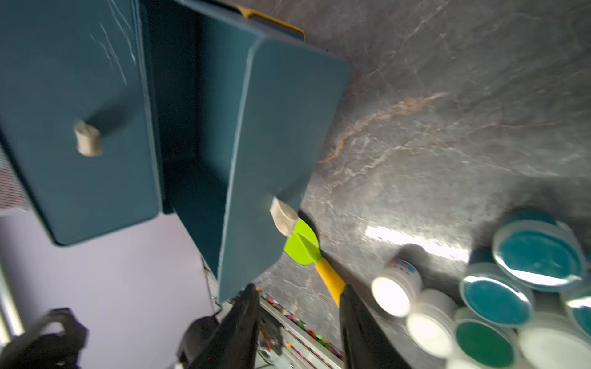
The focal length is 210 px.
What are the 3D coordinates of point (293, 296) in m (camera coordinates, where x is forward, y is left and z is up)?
(0.349, 0.006, -0.184)

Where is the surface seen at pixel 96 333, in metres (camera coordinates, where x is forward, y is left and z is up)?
(0.506, 0.490, -0.351)

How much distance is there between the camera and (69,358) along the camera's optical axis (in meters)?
0.229

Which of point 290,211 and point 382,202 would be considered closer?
point 290,211

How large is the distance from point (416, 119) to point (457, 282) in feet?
0.427

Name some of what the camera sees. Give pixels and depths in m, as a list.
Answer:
- teal cans (537, 255): 0.111 m

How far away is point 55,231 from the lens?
0.152 m

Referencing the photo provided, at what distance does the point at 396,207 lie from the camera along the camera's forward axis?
7.62 inches

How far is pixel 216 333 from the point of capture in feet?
0.224

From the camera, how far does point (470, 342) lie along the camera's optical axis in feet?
0.476

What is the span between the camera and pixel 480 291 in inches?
5.23

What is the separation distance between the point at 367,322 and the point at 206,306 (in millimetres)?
771

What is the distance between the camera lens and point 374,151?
197mm

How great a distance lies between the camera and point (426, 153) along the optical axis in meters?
0.167

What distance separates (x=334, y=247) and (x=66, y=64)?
0.871ft

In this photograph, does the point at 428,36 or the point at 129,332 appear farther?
the point at 129,332

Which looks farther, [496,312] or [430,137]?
[430,137]

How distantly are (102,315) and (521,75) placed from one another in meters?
0.814
